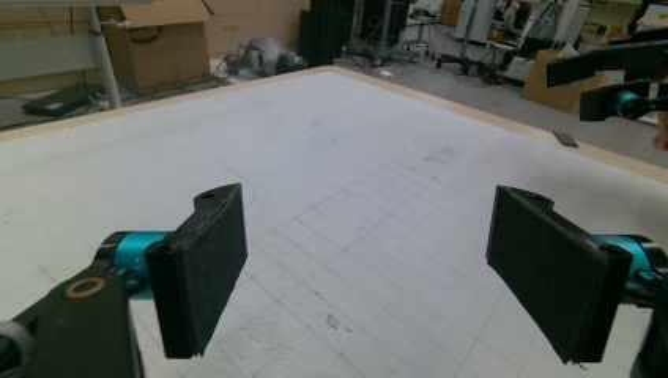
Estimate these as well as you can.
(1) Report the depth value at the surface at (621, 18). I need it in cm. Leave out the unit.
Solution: 333.5
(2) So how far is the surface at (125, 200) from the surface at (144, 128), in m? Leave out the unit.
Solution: 0.134
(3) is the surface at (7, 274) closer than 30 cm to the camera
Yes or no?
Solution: yes
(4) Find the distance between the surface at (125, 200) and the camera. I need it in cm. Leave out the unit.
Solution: 26.1
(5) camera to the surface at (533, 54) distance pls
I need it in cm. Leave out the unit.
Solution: 305.4
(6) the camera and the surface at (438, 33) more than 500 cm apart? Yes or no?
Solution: no
